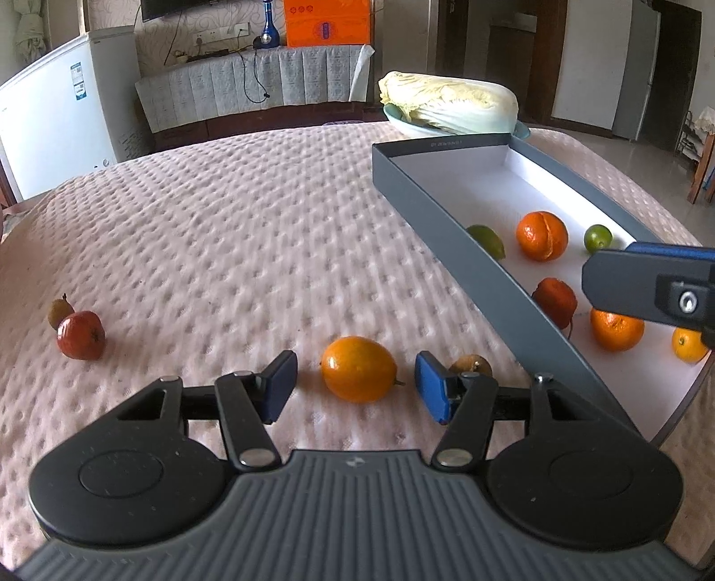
Estimate the real-world distance between the cabbage located at x=447, y=103 and the grey box located at x=452, y=233.
(A) 0.53 metres (B) 0.27 metres
=> B
what is distance of the orange fruit located at x=358, y=369 to the camera
(A) 0.14 metres (B) 0.21 metres
=> A
how about the red fruit located at x=81, y=335, is it farther than 0.1 metres from the camera
(A) No (B) Yes
=> B
Depth estimate for the covered TV bench located at x=254, y=85, please.
(A) 0.56 metres (B) 1.38 metres (C) 0.88 metres (D) 0.36 metres
=> B
Determine whether the cabbage located at x=447, y=103 or the lime located at x=598, y=236 is closer to the camera.
(A) the cabbage (B) the lime
=> B
How far are the orange fruit located at x=358, y=369 and the covered TV bench located at x=254, y=85 from each other?
(A) 0.50 metres (B) 1.66 metres (C) 0.91 metres (D) 3.03 metres
=> B
